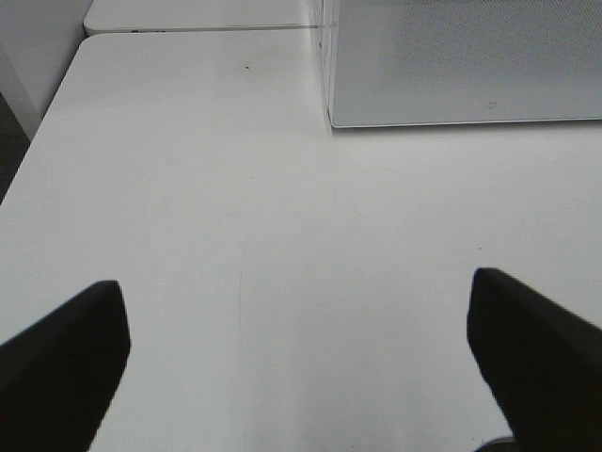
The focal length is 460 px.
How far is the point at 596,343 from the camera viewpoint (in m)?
0.083

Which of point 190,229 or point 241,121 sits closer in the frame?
point 190,229

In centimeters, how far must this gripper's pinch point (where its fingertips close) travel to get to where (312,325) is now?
27.4

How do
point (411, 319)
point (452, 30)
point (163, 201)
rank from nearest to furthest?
point (411, 319) < point (452, 30) < point (163, 201)

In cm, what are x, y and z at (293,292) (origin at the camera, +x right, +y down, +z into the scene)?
(-0.5, 7.6, 40.7)

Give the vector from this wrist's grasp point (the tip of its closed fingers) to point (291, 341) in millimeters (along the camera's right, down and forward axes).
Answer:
(-7, 79, 257)

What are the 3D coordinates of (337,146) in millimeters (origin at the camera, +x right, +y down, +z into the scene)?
(43, -67, 531)

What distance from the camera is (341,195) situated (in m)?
0.481

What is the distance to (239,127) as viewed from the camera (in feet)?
1.827

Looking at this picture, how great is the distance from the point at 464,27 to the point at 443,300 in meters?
0.257

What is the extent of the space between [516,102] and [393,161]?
0.149 metres

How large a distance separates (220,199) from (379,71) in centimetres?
21.0

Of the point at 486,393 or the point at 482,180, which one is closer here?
the point at 486,393

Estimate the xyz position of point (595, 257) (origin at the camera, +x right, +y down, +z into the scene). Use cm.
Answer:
(26.7, 4.7, 42.2)

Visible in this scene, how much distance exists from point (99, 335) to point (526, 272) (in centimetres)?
39.6

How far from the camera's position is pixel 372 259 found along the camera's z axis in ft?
1.404

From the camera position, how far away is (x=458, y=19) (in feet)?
1.439

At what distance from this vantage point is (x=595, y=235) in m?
0.438

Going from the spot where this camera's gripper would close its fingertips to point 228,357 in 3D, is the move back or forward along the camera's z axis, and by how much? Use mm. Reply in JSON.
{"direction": "forward", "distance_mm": 249}

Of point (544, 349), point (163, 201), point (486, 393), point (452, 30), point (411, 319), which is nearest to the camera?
point (544, 349)

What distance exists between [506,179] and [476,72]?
0.115 metres

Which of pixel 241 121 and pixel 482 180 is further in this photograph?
pixel 241 121

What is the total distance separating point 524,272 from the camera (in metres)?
0.414

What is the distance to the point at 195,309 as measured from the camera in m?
0.399

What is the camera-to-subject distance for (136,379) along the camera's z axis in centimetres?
36.0

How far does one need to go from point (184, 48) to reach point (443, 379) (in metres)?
0.555

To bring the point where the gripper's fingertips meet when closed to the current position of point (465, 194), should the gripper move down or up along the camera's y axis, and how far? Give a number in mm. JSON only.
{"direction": "up", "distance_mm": 43}
